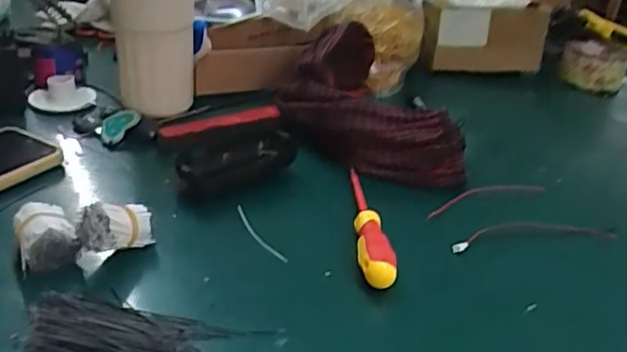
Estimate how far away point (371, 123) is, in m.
0.591
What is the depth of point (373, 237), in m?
0.493
